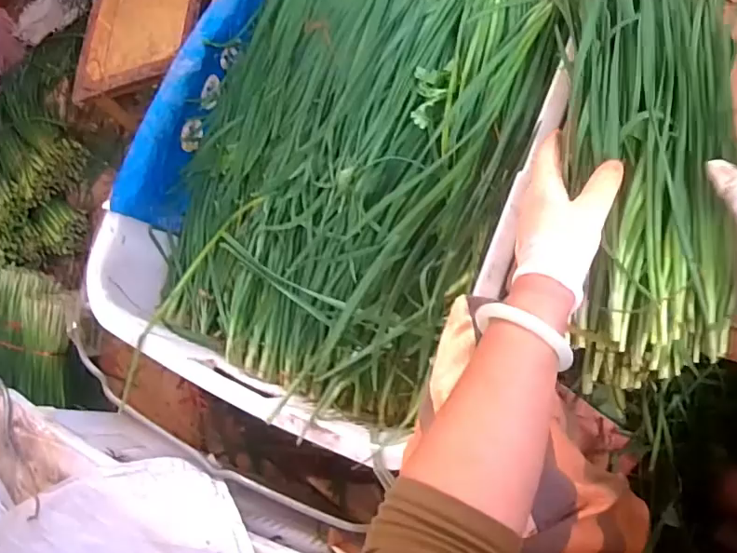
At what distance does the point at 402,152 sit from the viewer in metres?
0.636

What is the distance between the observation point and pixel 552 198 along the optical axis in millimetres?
401

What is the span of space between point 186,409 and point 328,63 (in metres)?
0.596

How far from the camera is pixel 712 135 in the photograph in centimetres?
41.4

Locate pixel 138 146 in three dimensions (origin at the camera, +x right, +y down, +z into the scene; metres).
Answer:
(-0.281, -0.137, 0.626)

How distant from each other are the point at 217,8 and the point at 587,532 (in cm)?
68.5

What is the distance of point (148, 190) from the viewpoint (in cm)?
64.6

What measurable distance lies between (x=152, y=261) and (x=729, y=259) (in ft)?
2.092

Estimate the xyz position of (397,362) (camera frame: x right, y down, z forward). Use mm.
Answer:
(29, 92, 616)

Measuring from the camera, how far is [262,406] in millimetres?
540

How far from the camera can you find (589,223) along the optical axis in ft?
1.270

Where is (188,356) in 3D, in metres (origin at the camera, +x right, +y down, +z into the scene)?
(-0.199, 0.086, 0.593)

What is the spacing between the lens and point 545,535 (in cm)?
37.8

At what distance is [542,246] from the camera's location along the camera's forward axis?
1.275ft

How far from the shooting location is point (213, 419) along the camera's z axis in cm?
91.2
